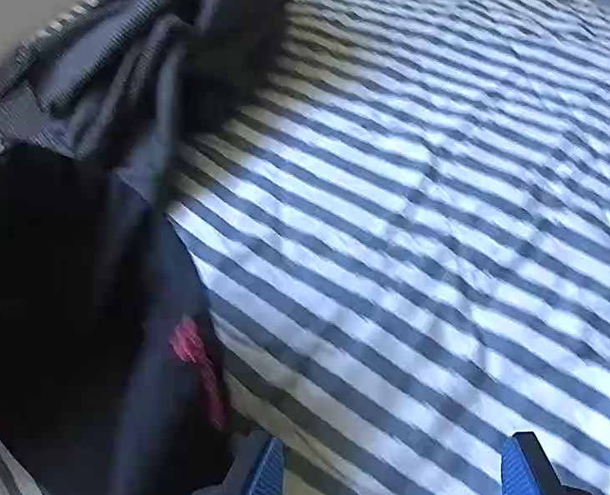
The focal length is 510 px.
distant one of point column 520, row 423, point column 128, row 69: Point column 128, row 69
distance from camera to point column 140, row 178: 333 mm
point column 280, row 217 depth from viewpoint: 326 mm
